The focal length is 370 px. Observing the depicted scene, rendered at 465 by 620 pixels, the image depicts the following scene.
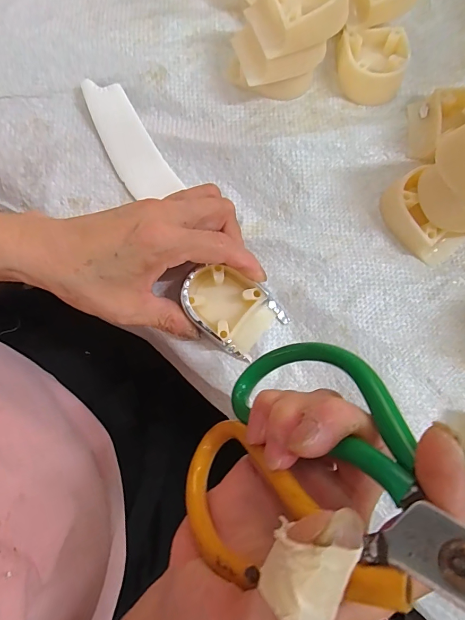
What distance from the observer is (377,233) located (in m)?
0.26

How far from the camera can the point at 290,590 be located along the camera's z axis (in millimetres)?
98

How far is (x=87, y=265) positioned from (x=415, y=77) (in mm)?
282

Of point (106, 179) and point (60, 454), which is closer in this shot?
point (60, 454)

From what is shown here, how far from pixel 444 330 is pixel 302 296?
9.7 cm

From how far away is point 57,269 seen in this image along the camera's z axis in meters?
0.20

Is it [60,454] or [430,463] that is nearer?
[430,463]

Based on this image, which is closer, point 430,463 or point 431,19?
point 430,463

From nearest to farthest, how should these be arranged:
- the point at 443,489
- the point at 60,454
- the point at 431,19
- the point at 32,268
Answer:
the point at 443,489, the point at 32,268, the point at 60,454, the point at 431,19

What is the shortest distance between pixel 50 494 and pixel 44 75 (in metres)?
0.29

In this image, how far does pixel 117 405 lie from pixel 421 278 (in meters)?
0.27

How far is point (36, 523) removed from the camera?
0.664 ft

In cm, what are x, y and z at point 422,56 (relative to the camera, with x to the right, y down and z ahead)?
(14.8, -19.8, 29.0)

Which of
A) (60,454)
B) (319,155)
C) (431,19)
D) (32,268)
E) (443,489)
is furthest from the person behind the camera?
(431,19)

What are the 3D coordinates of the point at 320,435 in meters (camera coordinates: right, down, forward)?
(0.032, 0.046, 0.135)

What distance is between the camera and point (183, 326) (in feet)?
0.78

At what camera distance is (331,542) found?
3.83 inches

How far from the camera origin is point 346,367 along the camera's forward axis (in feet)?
0.54

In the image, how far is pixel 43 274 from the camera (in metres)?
0.20

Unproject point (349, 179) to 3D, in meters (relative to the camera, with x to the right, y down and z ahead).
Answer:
(0.084, -0.094, 0.269)

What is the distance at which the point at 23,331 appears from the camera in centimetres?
33.2

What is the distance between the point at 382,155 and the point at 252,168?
3.80 inches

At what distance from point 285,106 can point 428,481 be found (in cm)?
27.0
